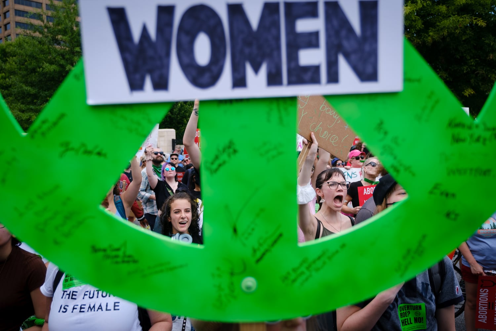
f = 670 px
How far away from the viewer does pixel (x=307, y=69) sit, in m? approximately 2.2 m
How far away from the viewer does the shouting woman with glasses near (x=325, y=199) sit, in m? approximately 4.1 m
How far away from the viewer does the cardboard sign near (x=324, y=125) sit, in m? approximately 3.5 m
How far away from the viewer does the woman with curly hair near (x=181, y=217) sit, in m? approximately 4.0 m
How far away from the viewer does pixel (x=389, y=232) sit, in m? approximately 2.2 m
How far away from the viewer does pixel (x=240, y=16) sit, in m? approximately 2.2 m
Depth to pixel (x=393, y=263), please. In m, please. approximately 2.2 m
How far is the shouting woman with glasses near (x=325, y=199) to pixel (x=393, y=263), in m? approximately 1.8 m
